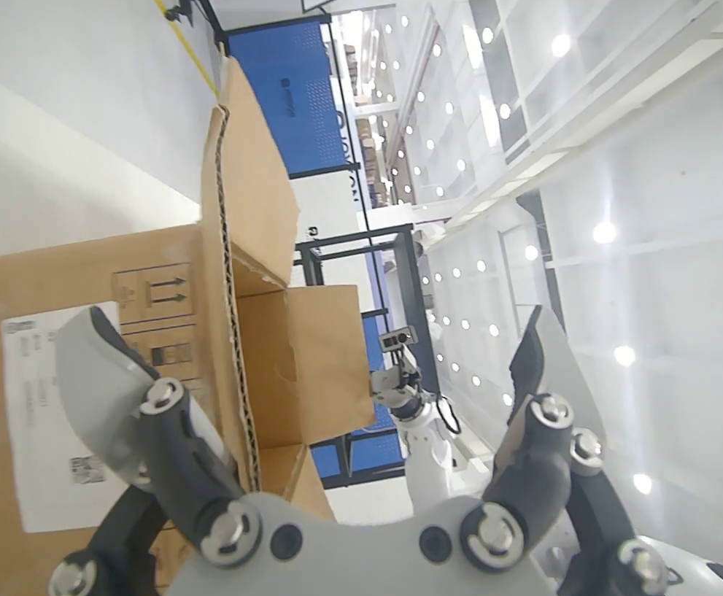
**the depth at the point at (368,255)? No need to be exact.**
The point at (368,255) lies at roughly 330cm from the camera.

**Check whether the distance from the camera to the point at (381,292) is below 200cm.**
no

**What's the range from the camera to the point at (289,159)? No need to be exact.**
The range from the camera to the point at (289,159) is 329cm.

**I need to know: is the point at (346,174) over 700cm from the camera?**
no

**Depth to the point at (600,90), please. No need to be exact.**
Seen from the camera, the point at (600,90) lies at a depth of 375cm.

